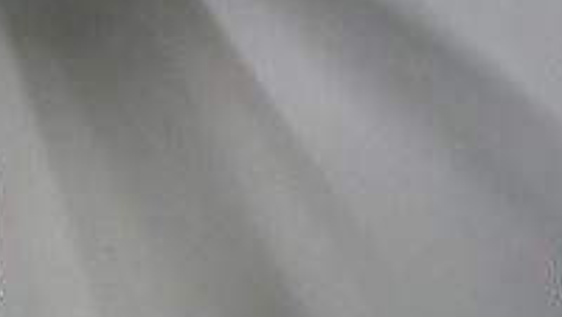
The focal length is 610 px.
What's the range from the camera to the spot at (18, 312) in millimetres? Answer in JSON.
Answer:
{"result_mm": 192}
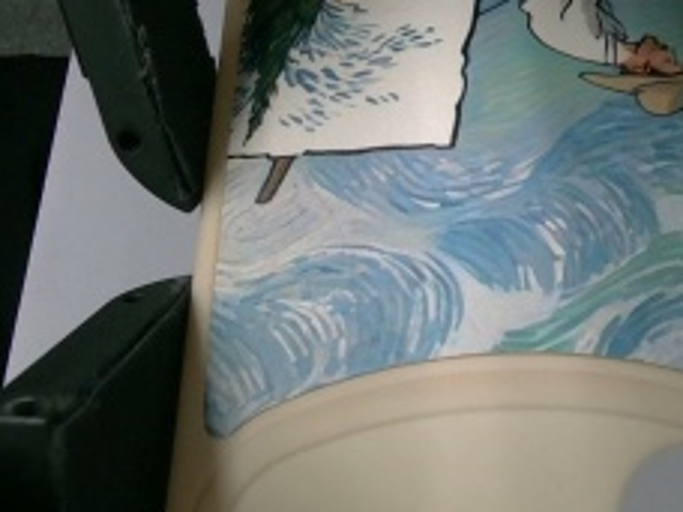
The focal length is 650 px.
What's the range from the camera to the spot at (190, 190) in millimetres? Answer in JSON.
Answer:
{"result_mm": 90}
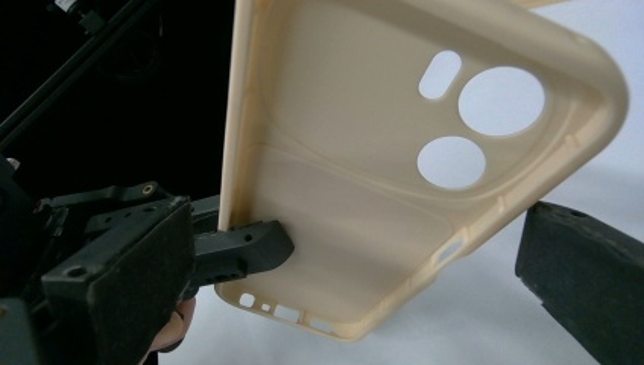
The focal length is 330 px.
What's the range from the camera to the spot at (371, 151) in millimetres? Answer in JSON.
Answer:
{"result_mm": 82}
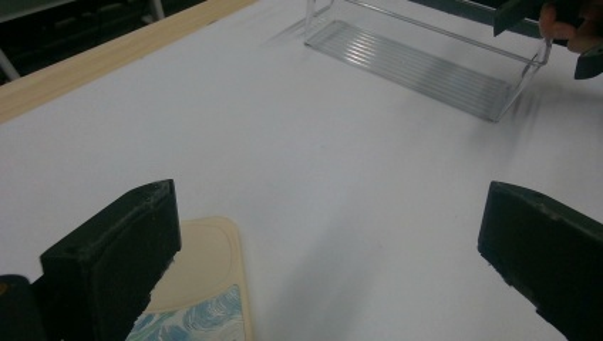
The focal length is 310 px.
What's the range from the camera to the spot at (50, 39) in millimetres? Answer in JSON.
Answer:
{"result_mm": 1375}
